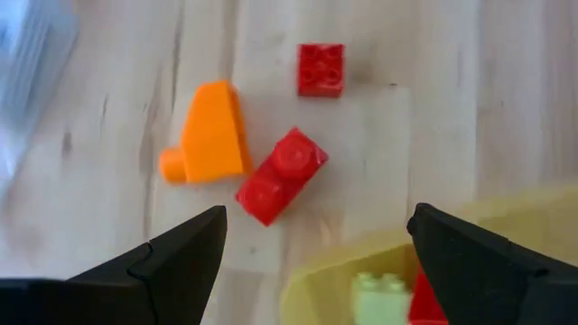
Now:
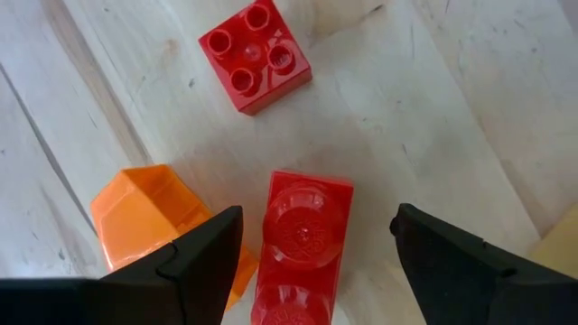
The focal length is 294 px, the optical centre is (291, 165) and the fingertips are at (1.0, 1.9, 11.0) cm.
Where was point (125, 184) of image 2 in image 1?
[222, 87]
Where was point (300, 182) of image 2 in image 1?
[305, 137]
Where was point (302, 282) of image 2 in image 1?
[279, 181]
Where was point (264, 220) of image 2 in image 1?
[278, 142]
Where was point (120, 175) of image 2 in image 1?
[223, 82]
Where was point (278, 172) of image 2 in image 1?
[297, 127]
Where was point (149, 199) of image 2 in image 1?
[229, 103]
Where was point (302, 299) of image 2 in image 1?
[275, 188]
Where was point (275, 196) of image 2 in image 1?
[288, 137]
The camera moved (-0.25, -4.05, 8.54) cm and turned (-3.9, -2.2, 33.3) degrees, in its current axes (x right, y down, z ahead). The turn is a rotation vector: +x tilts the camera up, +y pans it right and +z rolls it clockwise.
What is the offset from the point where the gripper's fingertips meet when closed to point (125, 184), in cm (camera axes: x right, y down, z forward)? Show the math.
Match in image 1: (222, 87)
Lens distortion: small
Corrected for the turn = (222, 87) rotated by (3.9, 2.2, -33.3) degrees = (195, 115)
Disparity in x = 195 - 125 = 70 px
Pixels from centre = 195 - 291 = -96 px
Depth = (focal length × move right - pixels from centre × move ahead) / disparity = (294 × (-0.25) - (-96) × 8.54) / 70 = (-73.5 - (-819.84)) / 70 = 746.34 / 70 = 10.7 cm
Right of the camera = (x - centre x) × depth / focal length = (125 - 291) × 10.7 / 294 = -6.0 cm
Down from the camera = (y - centre y) × depth / focal length = (184 - 165) × 10.7 / 294 = 0.7 cm
Offset = (right, down, depth) - fingertips = (-6.0, 0.7, 10.7) - (1.0, 1.9, 11.0) = (-7.0, -1.2, -0.3) cm
Would closing now pinch that exact spot? no
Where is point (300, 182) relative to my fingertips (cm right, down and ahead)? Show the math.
Match in image 1: (305, 137)
Lens distortion: small
Corrected for the turn = (305, 137) rotated by (3.9, 2.2, -33.3) degrees = (292, 111)
Disparity in y = 111 - 182 = -71 px
Pixels from centre = 111 - 165 = -54 px
Depth = (focal length × move down - pixels from centre × move ahead) / disparity = (294 × (-4.05) - (-54) × 8.54) / (-71) = (-1190.7 - (-461.16)) / (-71) = -729.54 / (-71) = 10.3 cm
Right of the camera = (x - centre x) × depth / focal length = (300 - 291) × 10.3 / 294 = 0.3 cm
Down from the camera = (y - centre y) × depth / focal length = (182 - 165) × 10.3 / 294 = 0.6 cm
Offset = (right, down, depth) - fingertips = (0.3, 0.6, 10.3) - (1.0, 1.9, 11.0) = (-0.7, -1.3, -0.7) cm
Would closing now pinch that exact spot? maybe
